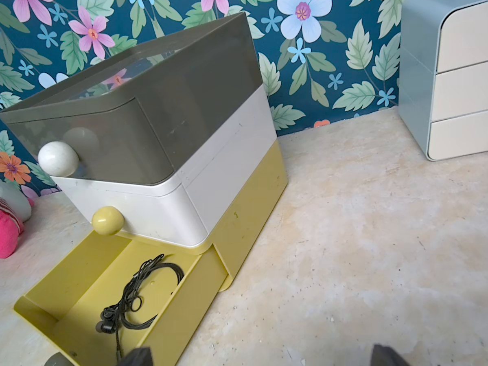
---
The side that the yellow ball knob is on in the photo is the left.
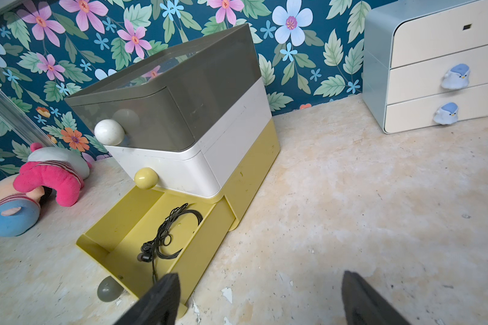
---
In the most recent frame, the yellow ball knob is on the left.
